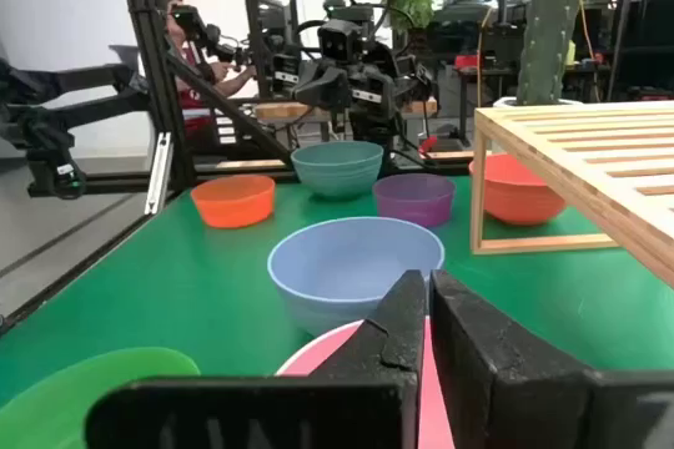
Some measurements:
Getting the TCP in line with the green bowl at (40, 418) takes 23.4 cm to the left and 14.9 cm down.
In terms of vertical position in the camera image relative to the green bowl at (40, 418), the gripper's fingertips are further up.
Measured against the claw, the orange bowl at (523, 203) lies right.
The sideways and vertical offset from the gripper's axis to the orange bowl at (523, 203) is 14.5 cm to the right and 9.2 cm down.
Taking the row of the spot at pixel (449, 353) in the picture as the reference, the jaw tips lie above it.
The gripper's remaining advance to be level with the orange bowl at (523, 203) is 36.9 cm.
